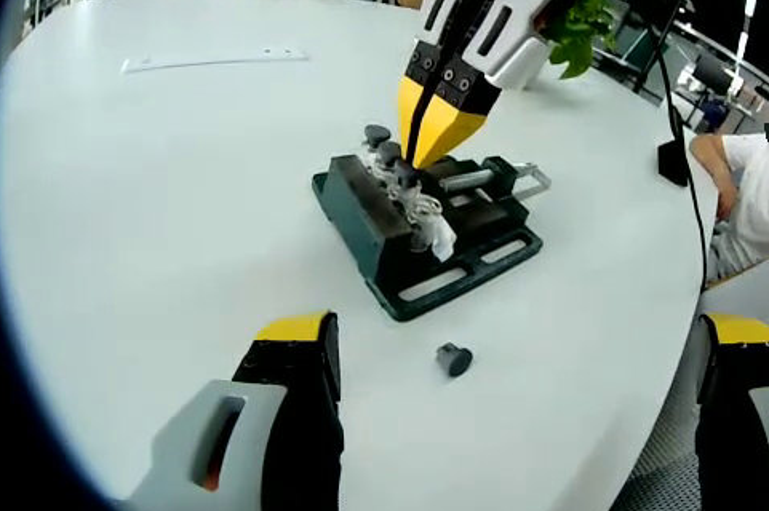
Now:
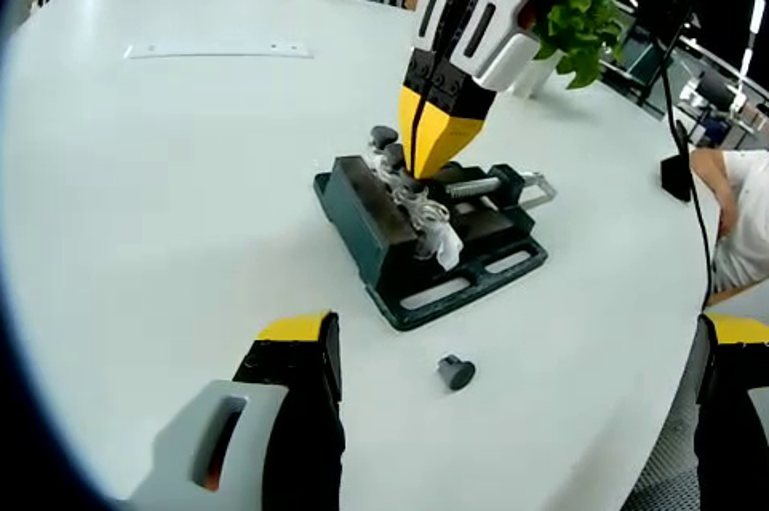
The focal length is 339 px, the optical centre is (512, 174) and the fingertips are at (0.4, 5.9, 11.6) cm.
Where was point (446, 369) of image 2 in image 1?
[444, 357]
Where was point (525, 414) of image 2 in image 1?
[522, 400]
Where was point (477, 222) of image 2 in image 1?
[472, 214]
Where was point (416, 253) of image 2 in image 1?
[412, 246]
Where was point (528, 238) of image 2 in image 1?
[523, 228]
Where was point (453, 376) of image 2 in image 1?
[450, 363]
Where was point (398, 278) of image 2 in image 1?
[396, 271]
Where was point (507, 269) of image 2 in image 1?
[503, 258]
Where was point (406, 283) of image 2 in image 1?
[404, 275]
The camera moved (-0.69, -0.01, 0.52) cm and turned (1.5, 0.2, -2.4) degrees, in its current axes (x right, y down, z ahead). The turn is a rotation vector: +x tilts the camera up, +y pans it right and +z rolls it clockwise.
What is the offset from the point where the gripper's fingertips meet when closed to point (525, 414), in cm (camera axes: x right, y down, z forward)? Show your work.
Match in image 1: (522, 400)
Lens distortion: too large to triangulate
Depth by eye: about 15.2 cm
Right of the camera: about 0.7 cm
Down from the camera: about 13.2 cm
Offset = (right, down, depth) - fingertips = (0.7, 13.2, 15.2) - (0.4, 5.9, 11.6) = (0.3, 7.3, 3.6) cm
Is that point where the fingertips would close? no
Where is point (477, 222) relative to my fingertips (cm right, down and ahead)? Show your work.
Match in image 1: (472, 214)
Lens distortion: small
With the camera's turn undone = (472, 214) rotated by (-1.5, -0.2, 2.4) degrees = (469, 221)
Disparity in x = 469 - 477 = -8 px, too small to triangulate
Depth by eye: about 24.3 cm
Right of the camera = (x - centre x) * depth / focal length = (477 - 512) * 24.3 / 339 = -2.5 cm
Down from the camera = (y - centre y) * depth / focal length = (222 - 174) * 24.3 / 339 = 3.4 cm
Offset = (right, down, depth) - fingertips = (-2.5, 3.4, 24.3) - (0.4, 5.9, 11.6) = (-2.9, -2.5, 12.7) cm
Is that point where the fingertips would close? no
